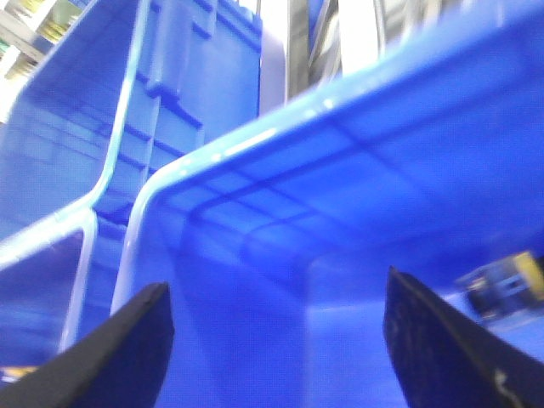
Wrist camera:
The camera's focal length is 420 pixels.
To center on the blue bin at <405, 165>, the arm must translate right.
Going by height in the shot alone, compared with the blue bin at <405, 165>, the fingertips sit lower.
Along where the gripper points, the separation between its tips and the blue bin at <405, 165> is 4 inches.
